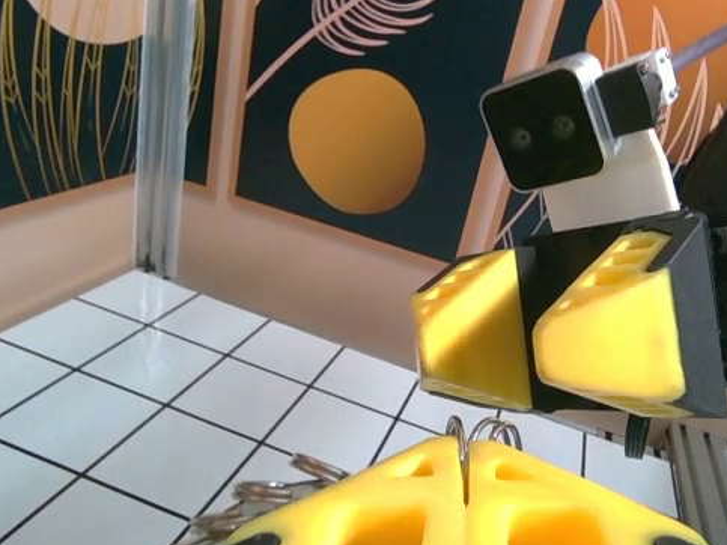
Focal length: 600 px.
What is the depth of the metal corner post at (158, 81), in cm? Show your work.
Actual span ≈ 5.7 cm
Edge pixels: (140, 80), (189, 83)
Span in pixels = √((189 − 140)² + (83 − 80)²) = 49 px
Distance = focal length × actual span / span in pixels = 600 × 5.7 / 49 = 69.8 cm
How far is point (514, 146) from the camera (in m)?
0.229
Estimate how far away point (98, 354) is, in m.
0.602
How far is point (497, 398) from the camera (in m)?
0.197
